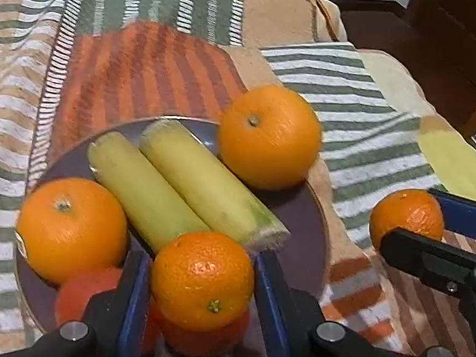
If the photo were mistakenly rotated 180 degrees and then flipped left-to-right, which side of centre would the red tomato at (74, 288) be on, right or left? left
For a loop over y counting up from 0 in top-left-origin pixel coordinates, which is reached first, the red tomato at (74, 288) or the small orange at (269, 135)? the small orange
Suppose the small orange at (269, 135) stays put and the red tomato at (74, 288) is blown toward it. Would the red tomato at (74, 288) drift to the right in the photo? yes
